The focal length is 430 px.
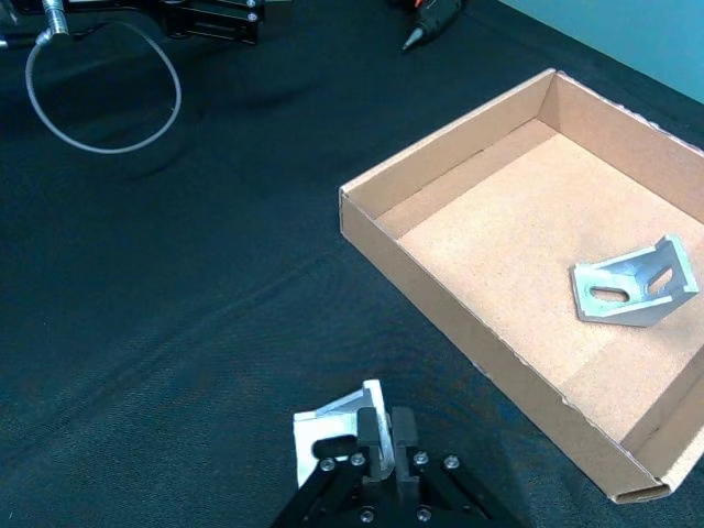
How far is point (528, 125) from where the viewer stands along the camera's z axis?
340mm

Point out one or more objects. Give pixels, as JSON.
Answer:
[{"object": "angle iron", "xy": [336, 435]}]

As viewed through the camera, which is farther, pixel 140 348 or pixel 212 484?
pixel 140 348

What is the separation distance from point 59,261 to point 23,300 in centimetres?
2.9

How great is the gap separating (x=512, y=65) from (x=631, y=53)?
0.126 meters

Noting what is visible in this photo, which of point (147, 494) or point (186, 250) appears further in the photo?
point (186, 250)

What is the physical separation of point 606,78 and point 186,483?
0.443m

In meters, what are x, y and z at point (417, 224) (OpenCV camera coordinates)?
(0.043, -0.026, 0.280)

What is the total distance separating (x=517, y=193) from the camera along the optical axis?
29.7 centimetres

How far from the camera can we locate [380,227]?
23.2 cm

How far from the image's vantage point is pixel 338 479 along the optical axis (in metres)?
0.124

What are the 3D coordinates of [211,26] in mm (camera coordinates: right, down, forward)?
(-80, -136, 246)

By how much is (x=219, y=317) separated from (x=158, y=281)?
4.6 cm

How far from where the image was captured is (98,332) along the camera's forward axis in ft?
0.764

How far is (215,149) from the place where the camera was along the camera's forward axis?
0.316m

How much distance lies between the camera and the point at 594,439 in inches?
7.09

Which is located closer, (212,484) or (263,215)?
(212,484)

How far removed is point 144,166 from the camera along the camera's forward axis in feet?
0.995
